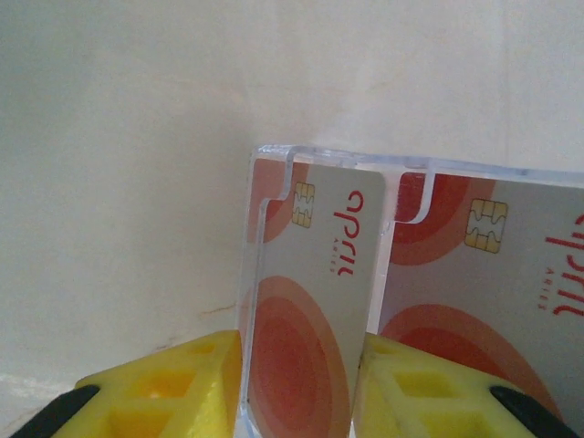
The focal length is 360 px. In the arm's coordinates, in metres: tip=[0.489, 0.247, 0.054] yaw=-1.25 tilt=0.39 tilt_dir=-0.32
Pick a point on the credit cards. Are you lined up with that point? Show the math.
Credit cards: pixel (310, 301)
Going straight down, the gripper lands at: (295, 347)
Offset right in the picture ≈ 0.003 m
Offset up in the picture ≈ 0.013 m
Picture right, in the arm's axes = (cos(yaw), sin(yaw)) = (cos(-1.25), sin(-1.25)) = (0.315, -0.949)
Picture up, in the arm's axes = (-sin(yaw), cos(yaw)) = (0.949, 0.315)
Move = offset right × picture right + offset up × picture up = 0.003 × (0.315, -0.949) + 0.013 × (0.949, 0.315) = (0.013, 0.001) m
Goal = tip + move = (0.489, 0.247) + (0.013, 0.001) = (0.502, 0.248) m
Length of the move = √(0.013² + 0.001²) = 0.013 m
Lined up (within 0.02 m)? 0.013 < 0.02, so yes
